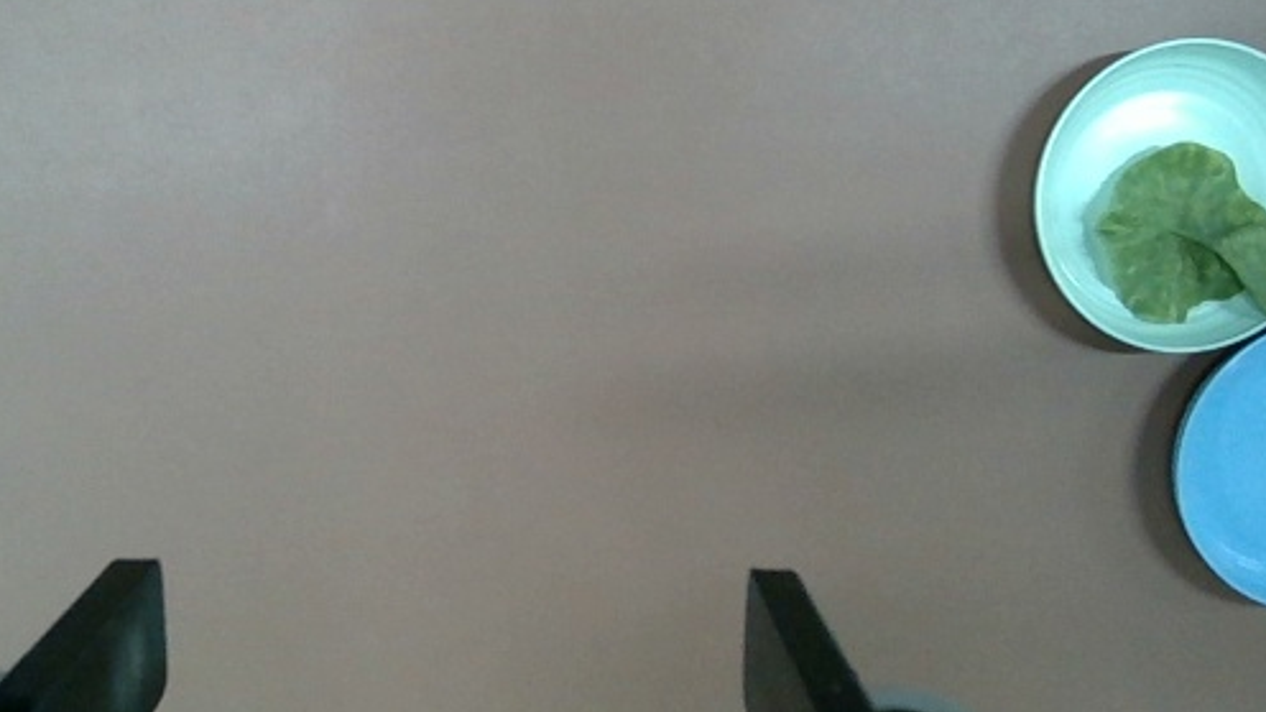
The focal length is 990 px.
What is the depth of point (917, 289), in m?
0.638
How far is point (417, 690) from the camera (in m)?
0.651
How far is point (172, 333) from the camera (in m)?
0.624
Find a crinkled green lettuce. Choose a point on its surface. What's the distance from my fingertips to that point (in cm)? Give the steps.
Where the fingertips would meet: at (456, 617), depth ≈ 16.4 cm
Crinkled green lettuce: at (1188, 238), depth ≈ 62.5 cm
Ahead = object depth - fingertip depth = 62.5 - 16.4 = 46.1 cm
Right of the fingertips ≈ 43.7 cm
Down from the fingertips ≈ -6.5 cm
Straight-line distance = √(ahead² + right² + down²) = √(46.1² + 43.7² + (-6.5)²) = 63.9 cm
